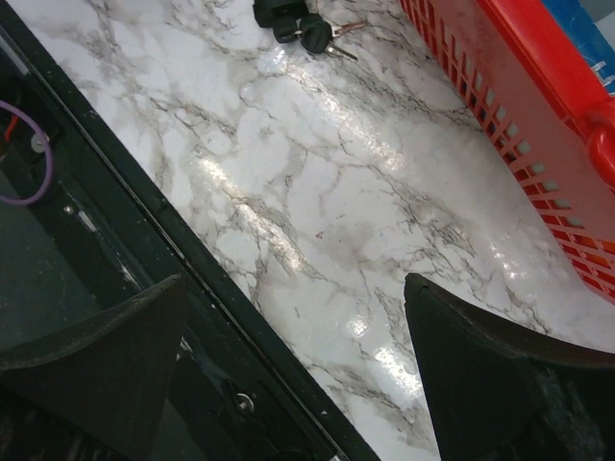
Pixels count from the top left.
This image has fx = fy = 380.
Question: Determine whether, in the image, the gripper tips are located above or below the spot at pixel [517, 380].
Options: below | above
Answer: above

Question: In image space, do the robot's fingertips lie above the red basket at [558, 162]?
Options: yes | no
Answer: no

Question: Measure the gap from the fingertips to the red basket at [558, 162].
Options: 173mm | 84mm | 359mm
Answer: 173mm

